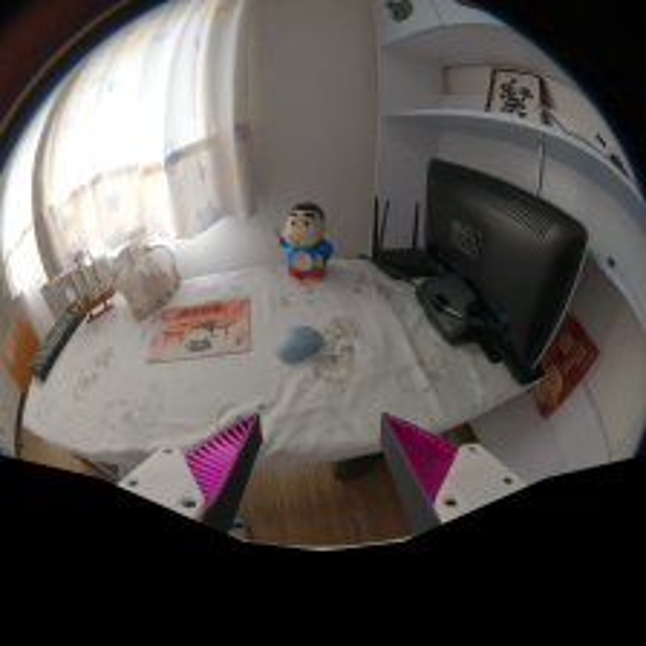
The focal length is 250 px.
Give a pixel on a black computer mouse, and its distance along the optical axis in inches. Not visible.
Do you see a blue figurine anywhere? Yes.
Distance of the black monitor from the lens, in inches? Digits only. 15.1
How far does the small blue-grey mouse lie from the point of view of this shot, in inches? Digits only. 19.4
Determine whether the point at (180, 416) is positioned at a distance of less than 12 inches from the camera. No.
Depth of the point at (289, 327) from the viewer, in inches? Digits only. 22.4
